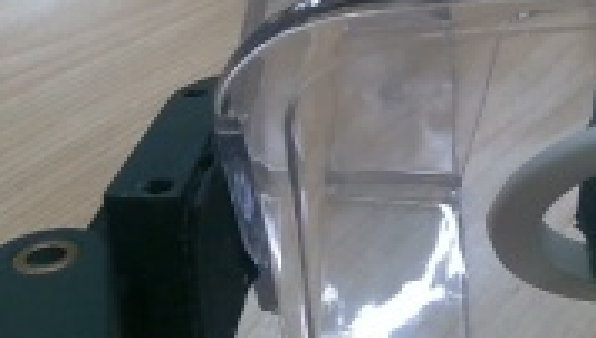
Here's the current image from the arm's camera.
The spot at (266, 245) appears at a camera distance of 9.8 cm.
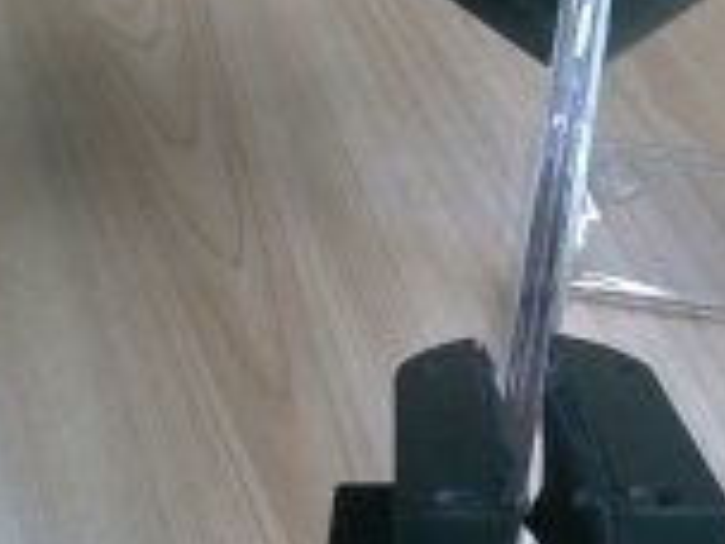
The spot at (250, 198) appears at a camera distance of 27.7 cm.
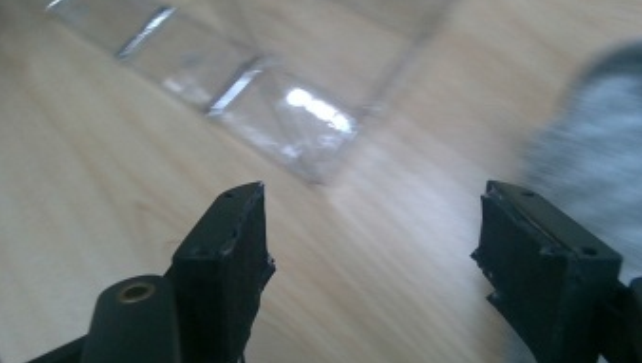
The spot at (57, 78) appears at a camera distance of 26.7 cm.
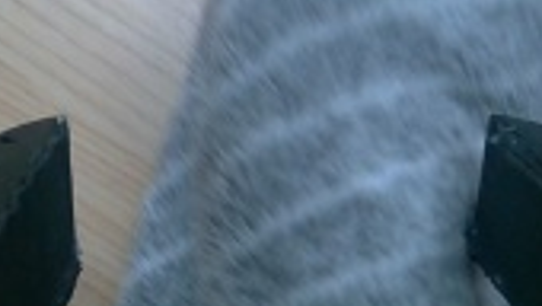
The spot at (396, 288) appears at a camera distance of 9.8 cm.
